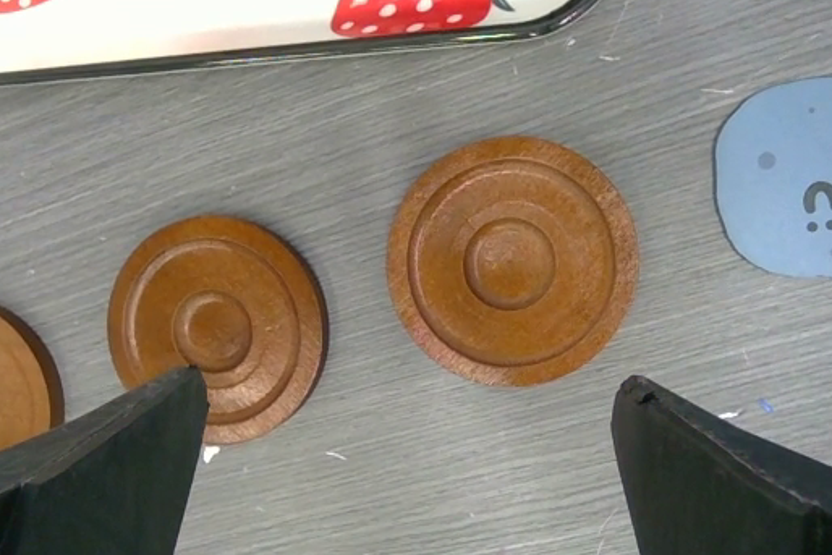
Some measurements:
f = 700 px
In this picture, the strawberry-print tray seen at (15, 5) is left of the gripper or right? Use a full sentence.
Horizontally, the strawberry-print tray is offset from the gripper to the left.

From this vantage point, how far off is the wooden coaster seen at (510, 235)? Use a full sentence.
The estimated depth of the wooden coaster seen at (510, 235) from the camera is 30.9 cm.

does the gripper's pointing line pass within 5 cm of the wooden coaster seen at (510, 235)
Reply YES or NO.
NO

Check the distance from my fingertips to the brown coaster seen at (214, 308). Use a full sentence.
The straight-line distance between the gripper tips and the brown coaster seen at (214, 308) is 20.8 cm.

